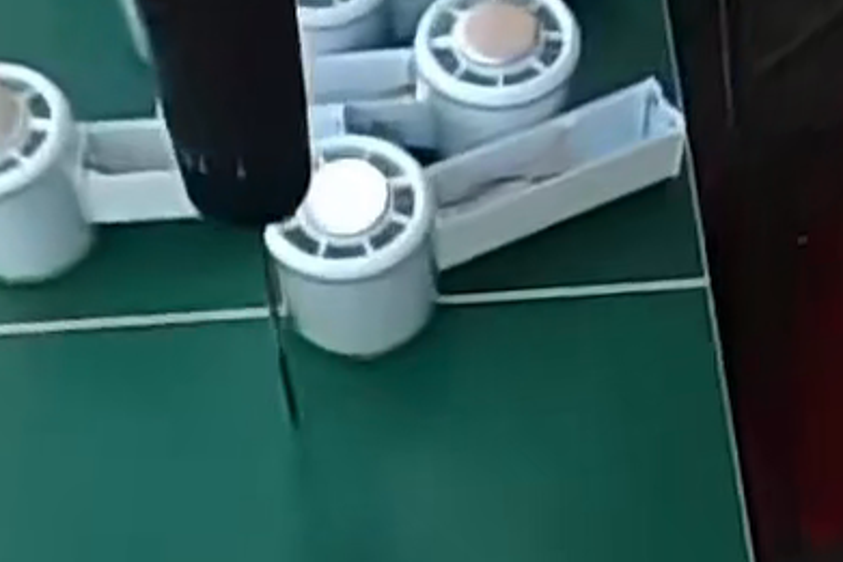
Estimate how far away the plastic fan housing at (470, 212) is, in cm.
48.3
